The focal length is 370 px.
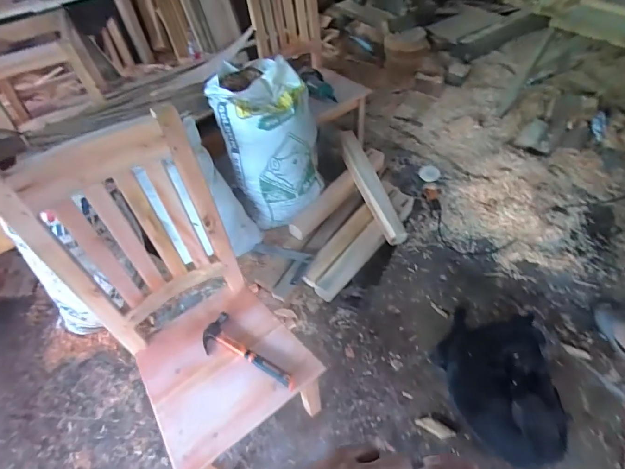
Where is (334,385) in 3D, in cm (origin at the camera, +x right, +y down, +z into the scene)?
(8.5, 58.3, 143.1)

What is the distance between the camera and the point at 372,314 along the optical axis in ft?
5.29

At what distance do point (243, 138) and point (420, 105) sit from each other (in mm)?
1362

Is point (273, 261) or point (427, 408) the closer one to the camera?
point (427, 408)

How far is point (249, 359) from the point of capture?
1055 mm

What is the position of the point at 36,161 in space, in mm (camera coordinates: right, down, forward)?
(-513, -137, 705)

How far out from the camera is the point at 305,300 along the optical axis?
1674 millimetres

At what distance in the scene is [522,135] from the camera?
224.3 centimetres

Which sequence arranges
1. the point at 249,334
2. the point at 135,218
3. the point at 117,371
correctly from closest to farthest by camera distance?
the point at 135,218, the point at 249,334, the point at 117,371

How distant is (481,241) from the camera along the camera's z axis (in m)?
1.80

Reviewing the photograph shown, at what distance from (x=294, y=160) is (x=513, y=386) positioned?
1252 millimetres

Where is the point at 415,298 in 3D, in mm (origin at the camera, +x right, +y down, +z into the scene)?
(460, 284, 1641)

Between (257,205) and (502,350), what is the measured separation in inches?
48.01

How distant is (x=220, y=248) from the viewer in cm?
108.3

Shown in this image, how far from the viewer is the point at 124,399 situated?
4.731ft

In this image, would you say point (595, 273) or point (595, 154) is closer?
point (595, 273)

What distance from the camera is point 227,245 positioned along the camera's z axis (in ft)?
3.59

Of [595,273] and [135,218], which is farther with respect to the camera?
[595,273]

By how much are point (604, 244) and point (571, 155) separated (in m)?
0.59

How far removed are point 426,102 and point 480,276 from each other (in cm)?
128.2

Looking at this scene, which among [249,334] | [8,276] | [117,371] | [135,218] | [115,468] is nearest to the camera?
[135,218]

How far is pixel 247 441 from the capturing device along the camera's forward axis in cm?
132.3

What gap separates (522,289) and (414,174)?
0.89m
